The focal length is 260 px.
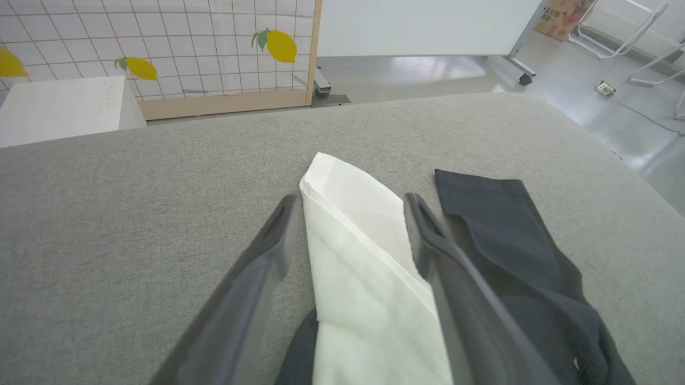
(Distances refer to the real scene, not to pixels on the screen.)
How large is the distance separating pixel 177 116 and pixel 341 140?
63.2cm

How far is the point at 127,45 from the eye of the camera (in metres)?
0.54

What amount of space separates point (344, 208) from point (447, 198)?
0.329ft

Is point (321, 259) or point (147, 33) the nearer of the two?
point (321, 259)

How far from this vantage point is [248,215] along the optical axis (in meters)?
0.19

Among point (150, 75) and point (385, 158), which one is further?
point (150, 75)

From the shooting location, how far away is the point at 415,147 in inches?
11.29

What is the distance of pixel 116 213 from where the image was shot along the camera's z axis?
0.18 m

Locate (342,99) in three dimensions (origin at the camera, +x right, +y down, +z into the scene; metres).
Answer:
(0.008, -0.294, 0.918)

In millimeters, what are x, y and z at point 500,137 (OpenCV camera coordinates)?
(203, -59, 333)

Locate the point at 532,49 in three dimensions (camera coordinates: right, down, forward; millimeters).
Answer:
(1262, -882, 1693)

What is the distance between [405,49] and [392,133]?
0.90m

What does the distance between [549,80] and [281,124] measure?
1.75m

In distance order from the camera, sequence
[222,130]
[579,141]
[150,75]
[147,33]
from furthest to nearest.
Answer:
[150,75] → [147,33] → [579,141] → [222,130]

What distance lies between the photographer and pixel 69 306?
139mm

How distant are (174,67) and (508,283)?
0.74 m

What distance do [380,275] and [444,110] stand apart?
10.61 inches

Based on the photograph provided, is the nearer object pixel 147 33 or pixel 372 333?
pixel 372 333

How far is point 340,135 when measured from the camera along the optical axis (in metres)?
0.27

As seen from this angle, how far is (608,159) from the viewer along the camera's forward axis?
1.147ft

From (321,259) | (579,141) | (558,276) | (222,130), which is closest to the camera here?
(321,259)

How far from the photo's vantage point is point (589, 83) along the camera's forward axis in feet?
4.96

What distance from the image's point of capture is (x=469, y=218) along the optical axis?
22.7 centimetres
